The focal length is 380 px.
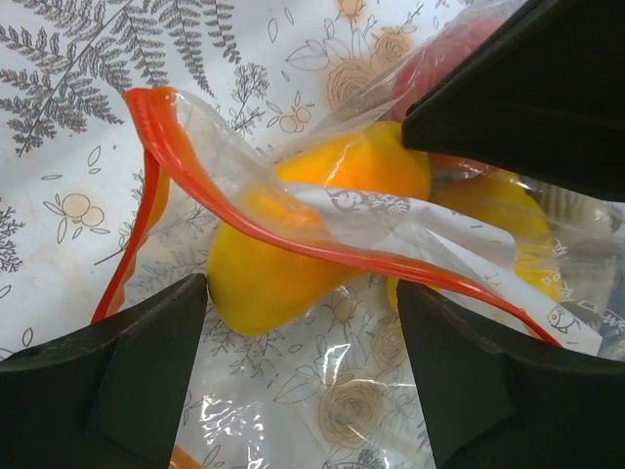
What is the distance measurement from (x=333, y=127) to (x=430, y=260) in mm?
112

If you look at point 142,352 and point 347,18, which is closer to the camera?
point 142,352

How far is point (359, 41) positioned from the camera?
219 mm

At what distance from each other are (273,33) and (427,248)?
0.468 feet

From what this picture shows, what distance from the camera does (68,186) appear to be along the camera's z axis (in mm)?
154

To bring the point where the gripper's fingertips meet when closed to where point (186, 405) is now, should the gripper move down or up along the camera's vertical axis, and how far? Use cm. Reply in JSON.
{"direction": "down", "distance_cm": 5.6}

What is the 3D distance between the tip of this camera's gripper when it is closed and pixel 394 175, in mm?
56

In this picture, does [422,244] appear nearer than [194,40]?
Yes

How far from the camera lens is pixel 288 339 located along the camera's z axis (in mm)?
190

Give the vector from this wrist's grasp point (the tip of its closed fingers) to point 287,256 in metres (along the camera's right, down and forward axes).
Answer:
(-0.005, -0.011, -0.011)

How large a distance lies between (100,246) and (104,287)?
0.02 meters

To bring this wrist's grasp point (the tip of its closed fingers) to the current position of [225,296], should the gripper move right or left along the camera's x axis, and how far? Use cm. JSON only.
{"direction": "left", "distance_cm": 3.0}

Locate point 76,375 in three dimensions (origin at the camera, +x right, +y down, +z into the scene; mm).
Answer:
(-40, 24, 67)

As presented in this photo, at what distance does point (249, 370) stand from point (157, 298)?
0.271 ft

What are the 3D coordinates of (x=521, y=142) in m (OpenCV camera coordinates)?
(0.073, -0.032, 0.128)

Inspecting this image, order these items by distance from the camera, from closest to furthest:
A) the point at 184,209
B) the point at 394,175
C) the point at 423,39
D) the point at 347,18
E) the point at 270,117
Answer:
the point at 394,175
the point at 184,209
the point at 270,117
the point at 347,18
the point at 423,39

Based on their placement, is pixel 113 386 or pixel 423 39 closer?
pixel 113 386

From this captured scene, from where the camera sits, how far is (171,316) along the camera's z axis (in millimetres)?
113

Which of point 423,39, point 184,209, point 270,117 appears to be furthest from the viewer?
point 423,39

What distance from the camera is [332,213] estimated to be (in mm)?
125

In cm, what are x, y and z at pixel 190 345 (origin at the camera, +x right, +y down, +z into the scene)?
(-4.0, 3.7, 13.3)

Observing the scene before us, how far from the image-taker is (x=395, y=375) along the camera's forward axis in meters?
0.22

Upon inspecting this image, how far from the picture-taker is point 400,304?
14.7cm

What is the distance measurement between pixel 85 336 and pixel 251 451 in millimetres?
125

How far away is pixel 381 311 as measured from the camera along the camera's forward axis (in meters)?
0.21

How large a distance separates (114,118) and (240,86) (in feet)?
0.20

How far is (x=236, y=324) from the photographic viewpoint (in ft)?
0.51
